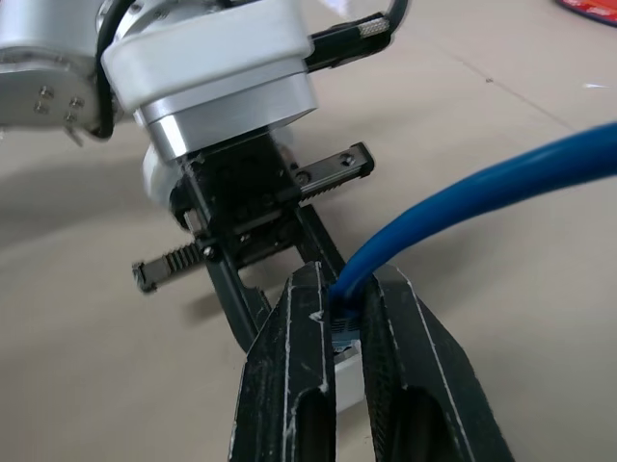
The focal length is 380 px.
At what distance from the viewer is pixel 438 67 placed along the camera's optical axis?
0.288 meters

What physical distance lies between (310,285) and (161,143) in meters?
0.060

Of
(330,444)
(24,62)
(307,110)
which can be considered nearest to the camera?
(330,444)

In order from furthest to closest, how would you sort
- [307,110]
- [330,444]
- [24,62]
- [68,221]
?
1. [68,221]
2. [24,62]
3. [307,110]
4. [330,444]

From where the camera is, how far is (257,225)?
5.30 inches

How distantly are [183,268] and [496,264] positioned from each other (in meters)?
0.136

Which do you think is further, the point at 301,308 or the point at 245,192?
the point at 245,192

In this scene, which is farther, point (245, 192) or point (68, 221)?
point (68, 221)

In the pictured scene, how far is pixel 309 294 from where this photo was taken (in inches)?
2.99

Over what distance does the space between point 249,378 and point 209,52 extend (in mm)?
77

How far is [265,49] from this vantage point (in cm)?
9.7

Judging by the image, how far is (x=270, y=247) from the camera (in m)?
0.146

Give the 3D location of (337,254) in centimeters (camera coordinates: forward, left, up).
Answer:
(13.3, -1.2, -0.8)

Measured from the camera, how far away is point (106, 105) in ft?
0.556

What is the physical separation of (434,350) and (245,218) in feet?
0.269

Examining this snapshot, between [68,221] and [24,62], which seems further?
[68,221]

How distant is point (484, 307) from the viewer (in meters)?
0.157

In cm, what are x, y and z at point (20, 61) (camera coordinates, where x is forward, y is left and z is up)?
(14.4, 10.8, 6.5)

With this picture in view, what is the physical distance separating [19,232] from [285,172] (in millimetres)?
178

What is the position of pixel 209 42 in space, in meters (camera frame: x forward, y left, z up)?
(0.094, 0.023, 0.047)

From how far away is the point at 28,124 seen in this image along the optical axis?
17.3 centimetres

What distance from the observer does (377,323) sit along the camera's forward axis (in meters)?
0.070
